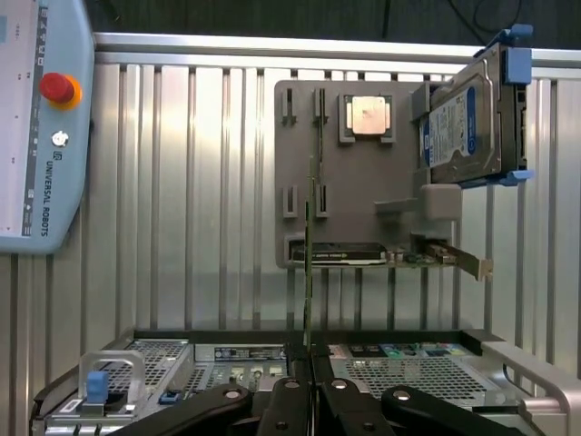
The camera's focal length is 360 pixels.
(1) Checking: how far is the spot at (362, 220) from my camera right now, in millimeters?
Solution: Around 416 mm.
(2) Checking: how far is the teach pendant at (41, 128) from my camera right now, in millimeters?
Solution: Around 377 mm.
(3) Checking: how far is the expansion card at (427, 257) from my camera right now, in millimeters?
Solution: Around 370 mm.
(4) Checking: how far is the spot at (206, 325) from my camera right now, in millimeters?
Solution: Around 415 mm.
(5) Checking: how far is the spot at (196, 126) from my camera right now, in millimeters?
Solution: Around 415 mm.
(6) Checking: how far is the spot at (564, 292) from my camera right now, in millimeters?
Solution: Around 435 mm.
